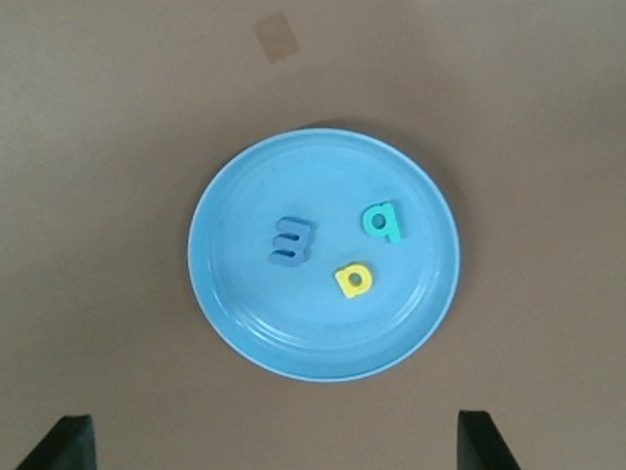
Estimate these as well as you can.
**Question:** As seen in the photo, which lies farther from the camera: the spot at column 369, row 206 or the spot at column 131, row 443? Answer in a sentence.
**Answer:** I'd go with the spot at column 131, row 443.

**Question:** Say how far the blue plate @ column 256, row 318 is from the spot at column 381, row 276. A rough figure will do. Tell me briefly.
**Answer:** Roughly 10 centimeters in a straight line.

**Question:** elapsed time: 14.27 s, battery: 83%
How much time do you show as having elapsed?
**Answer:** The elapsed time is 14.27 s.

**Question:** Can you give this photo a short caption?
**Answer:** Three letters on a plate

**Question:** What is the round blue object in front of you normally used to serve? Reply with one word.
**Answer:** Food

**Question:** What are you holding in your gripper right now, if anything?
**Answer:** Nothing

